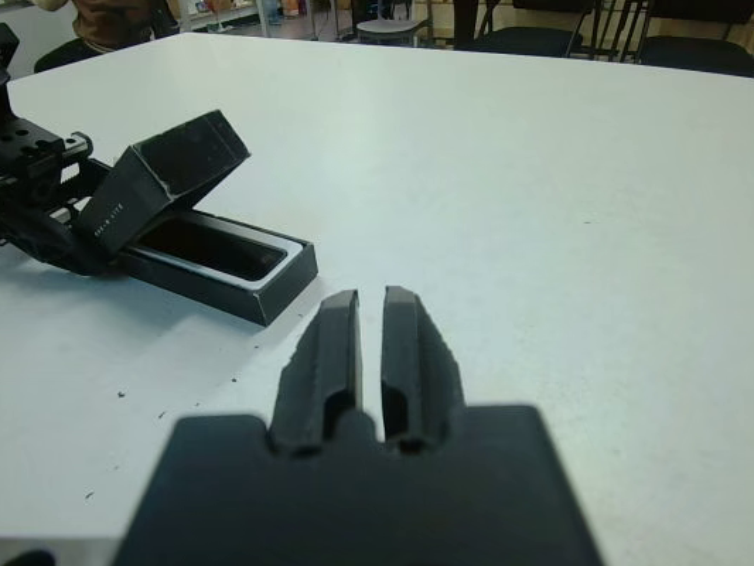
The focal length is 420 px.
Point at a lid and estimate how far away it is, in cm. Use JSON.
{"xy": [164, 171], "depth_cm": 18.2}
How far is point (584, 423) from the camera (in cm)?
15.0
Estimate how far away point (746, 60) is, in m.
1.436
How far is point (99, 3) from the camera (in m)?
1.648
